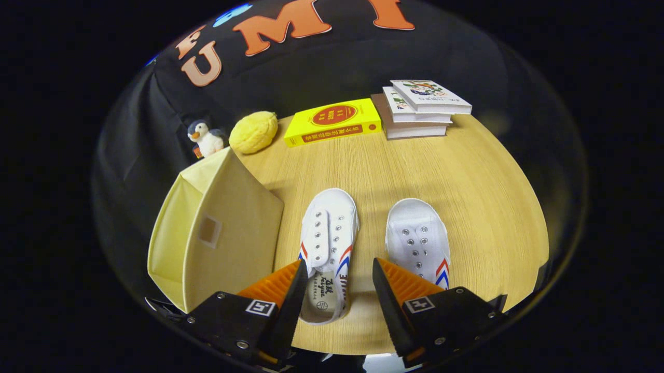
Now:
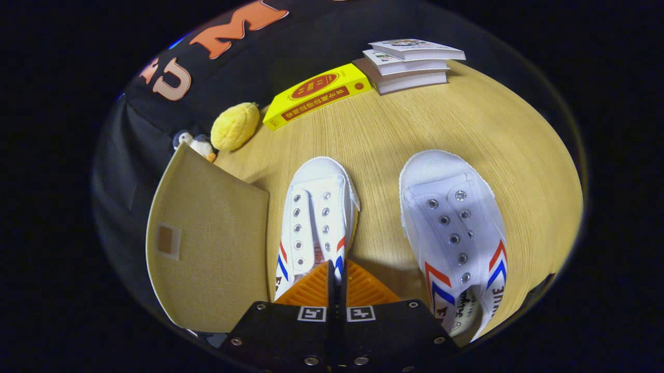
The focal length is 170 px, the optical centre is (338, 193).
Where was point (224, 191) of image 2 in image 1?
[256, 197]
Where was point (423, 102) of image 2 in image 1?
[419, 153]
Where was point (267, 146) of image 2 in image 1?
[283, 161]
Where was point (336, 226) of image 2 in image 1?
[345, 238]
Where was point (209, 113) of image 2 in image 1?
[224, 108]
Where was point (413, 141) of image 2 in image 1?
[402, 187]
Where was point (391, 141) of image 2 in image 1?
[387, 182]
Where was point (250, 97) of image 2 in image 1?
[269, 103]
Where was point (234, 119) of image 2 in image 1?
[257, 127]
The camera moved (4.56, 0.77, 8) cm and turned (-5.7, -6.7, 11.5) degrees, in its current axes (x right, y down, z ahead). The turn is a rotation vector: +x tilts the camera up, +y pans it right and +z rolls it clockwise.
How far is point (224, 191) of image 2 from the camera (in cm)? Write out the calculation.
In image 1: (256, 197)
Lens distortion: too large to triangulate
Depth by eye ≈ 18.3 cm
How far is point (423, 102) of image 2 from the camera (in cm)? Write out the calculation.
In image 1: (419, 153)
Lens distortion: too large to triangulate
Depth by eye ≈ 22.7 cm
